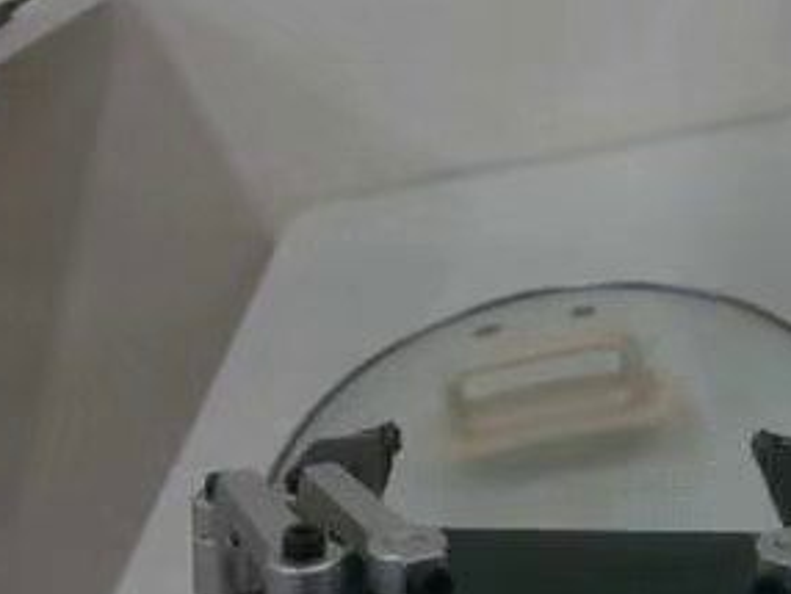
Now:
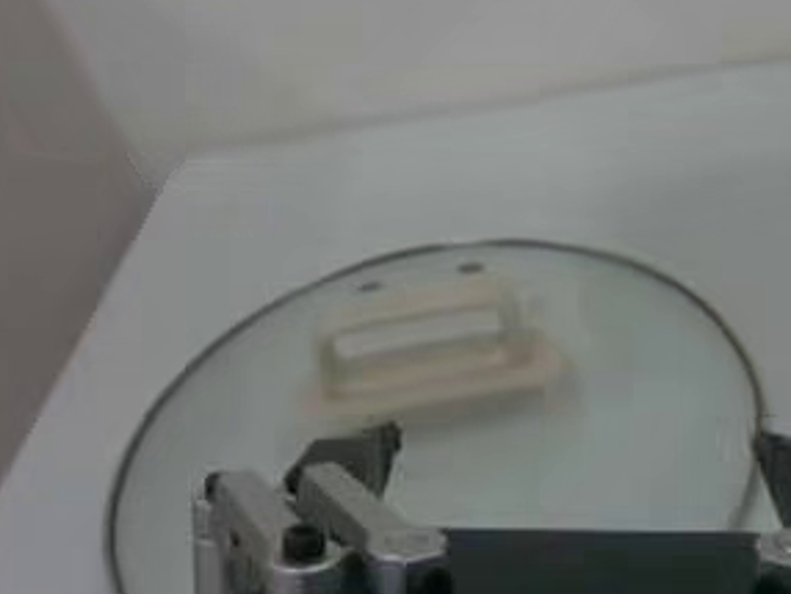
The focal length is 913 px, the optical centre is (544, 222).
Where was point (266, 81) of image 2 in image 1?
[381, 133]
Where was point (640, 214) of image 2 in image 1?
[749, 255]
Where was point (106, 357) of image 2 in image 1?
[241, 397]
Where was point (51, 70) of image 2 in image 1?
[184, 127]
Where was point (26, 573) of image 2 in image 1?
out of view
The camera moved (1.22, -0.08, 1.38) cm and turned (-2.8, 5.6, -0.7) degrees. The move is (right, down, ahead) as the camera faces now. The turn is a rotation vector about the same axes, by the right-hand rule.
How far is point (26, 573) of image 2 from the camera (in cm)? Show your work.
Same point in image 1: out of view, so can't triangulate
Estimated depth ≈ 36.2 cm
